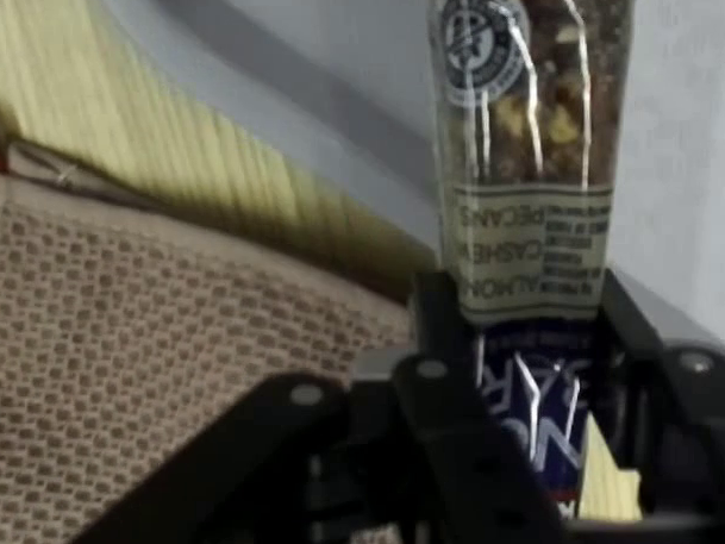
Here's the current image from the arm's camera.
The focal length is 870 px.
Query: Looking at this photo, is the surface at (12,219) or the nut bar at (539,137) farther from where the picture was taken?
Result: surface at (12,219)
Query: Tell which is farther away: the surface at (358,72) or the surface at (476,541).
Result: surface at (358,72)
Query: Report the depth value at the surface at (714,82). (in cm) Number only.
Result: 21.9
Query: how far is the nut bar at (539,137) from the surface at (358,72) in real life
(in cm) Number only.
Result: 8.7
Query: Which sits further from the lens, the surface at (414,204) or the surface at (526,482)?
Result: surface at (414,204)
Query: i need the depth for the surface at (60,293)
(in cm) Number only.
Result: 23.4
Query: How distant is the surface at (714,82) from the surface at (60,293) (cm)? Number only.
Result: 18.0
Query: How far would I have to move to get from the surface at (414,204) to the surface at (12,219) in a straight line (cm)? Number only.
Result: 10.5
